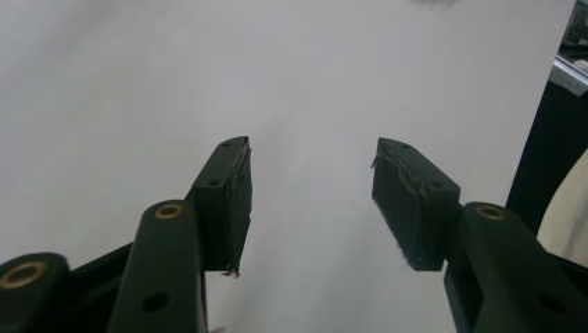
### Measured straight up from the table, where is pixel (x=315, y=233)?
approx. 0.0 centimeters

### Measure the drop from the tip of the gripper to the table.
approx. 6.6 centimeters

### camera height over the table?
approx. 17.1 centimeters

